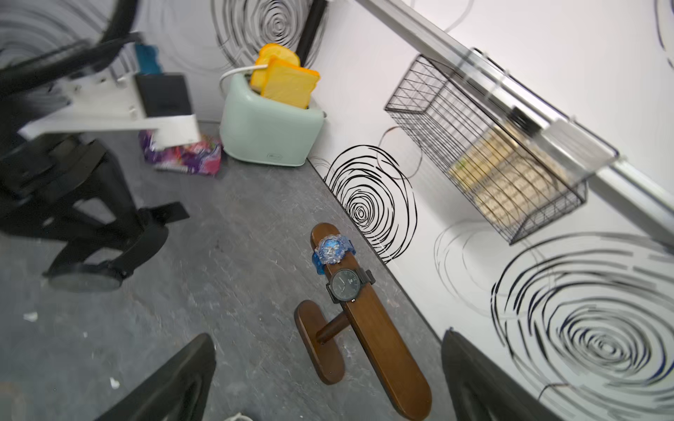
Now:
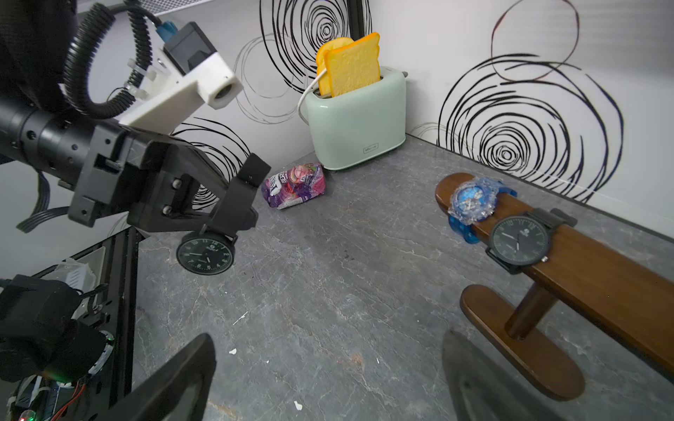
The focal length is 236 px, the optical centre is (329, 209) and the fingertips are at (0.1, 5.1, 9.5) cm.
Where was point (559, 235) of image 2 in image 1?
[364, 288]
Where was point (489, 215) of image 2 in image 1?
[337, 263]
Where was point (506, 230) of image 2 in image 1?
[341, 276]
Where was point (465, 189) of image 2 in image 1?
[330, 239]
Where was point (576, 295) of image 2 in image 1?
[359, 325]
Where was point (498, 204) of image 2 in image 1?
[344, 257]
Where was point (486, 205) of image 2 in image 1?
[337, 256]
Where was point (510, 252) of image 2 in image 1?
[339, 291]
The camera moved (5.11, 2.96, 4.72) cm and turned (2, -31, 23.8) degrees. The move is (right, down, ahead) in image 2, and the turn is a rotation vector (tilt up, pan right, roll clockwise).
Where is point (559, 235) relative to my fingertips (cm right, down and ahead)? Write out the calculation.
Same point in image 1: (364, 288)
Lens distortion: small, but non-square pixels can throw off triangulation
Estimated depth ≈ 18.9 cm
Right of the camera = (x − centre x) × depth / focal length = (559 − 329) × 18.9 / 236 = 18.4 cm
Down from the camera = (y − centre y) × depth / focal length = (235 − 209) × 18.9 / 236 = 2.1 cm
Offset = (right, down, depth) − fingertips = (18.4, 2.1, 18.9) − (0.1, 5.1, 9.5) = (18.3, -3.0, 9.4) cm
Between the fingers? no
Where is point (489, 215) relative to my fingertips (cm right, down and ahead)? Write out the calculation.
Same point in image 1: (337, 263)
Lens distortion: small, but non-square pixels can throw off triangulation
Estimated depth ≈ 22.1 cm
Right of the camera = (x − centre x) × depth / focal length = (489 − 329) × 22.1 / 236 = 15.0 cm
Down from the camera = (y − centre y) × depth / focal length = (215 − 209) × 22.1 / 236 = 0.6 cm
Offset = (right, down, depth) − fingertips = (15.0, 0.6, 22.1) − (0.1, 5.1, 9.5) = (14.9, -4.5, 12.6) cm
Between the fingers? no
